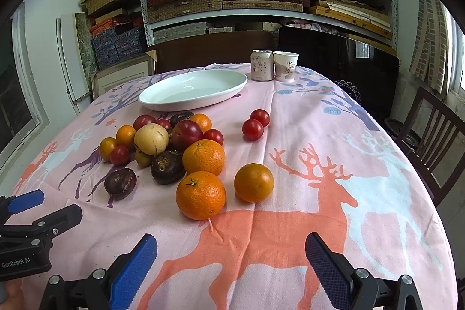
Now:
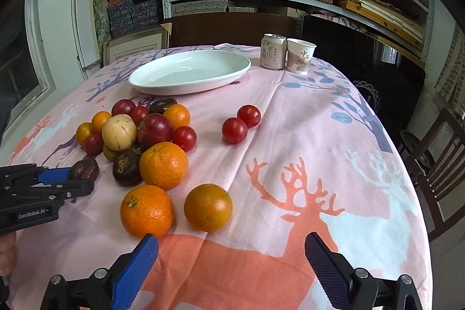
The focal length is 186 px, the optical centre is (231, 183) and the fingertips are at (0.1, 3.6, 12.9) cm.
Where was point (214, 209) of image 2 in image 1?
[262, 179]
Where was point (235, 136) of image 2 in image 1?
[255, 133]
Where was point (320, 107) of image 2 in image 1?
[313, 105]
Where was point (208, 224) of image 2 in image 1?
[259, 192]
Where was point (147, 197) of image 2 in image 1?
[205, 178]
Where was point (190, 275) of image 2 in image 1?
[251, 240]
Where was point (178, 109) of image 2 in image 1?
[201, 117]
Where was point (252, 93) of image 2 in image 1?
[255, 101]
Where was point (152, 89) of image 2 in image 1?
[166, 106]
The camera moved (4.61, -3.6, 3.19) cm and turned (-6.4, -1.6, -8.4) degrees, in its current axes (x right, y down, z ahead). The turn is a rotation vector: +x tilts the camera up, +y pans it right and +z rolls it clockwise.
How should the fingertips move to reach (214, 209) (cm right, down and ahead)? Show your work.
Same point in image 1: (262, 179)
Lens distortion: small
Without the rotation = (262, 179) rotated by (6.4, 1.6, 8.4) degrees = (269, 163)
Parallax in x = 269 - 214 = 55 px
Pixels from centre = 269 - 231 = 38 px
Depth = (focal length * move right - pixels from centre * move ahead) / parallax = (186 * 4.61 - 38 * 3.19) / 55 = (857.46 - 121.22) / 55 = 736.24 / 55 = 13.4 cm
Right of the camera = (x - centre x) * depth / focal length = (214 - 231) * 13.4 / 186 = -1.2 cm
Down from the camera = (y - centre y) * depth / focal length = (209 - 183) * 13.4 / 186 = 1.9 cm
Offset = (right, down, depth) - fingertips = (-1.2, 1.9, 13.4) - (0.1, 3.6, 12.9) = (-1.3, -1.7, 0.5) cm
Between the fingers? maybe
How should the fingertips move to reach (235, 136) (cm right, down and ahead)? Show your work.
Same point in image 1: (255, 133)
Lens distortion: small
Without the rotation = (255, 133) rotated by (6.4, 1.6, 8.4) degrees = (270, 114)
Parallax in x = 270 - 235 = 35 px
Pixels from centre = 270 - 231 = 39 px
Depth = (focal length * move right - pixels from centre * move ahead) / parallax = (186 * 4.61 - 39 * 3.19) / 35 = (857.46 - 124.41) / 35 = 733.05 / 35 = 20.9 cm
Right of the camera = (x - centre x) * depth / focal length = (235 - 231) * 20.9 / 186 = 0.4 cm
Down from the camera = (y - centre y) * depth / focal length = (136 - 183) * 20.9 / 186 = -5.3 cm
Offset = (right, down, depth) - fingertips = (0.4, -5.3, 20.9) - (0.1, 3.6, 12.9) = (0.3, -8.9, 8.0) cm
Between the fingers? no
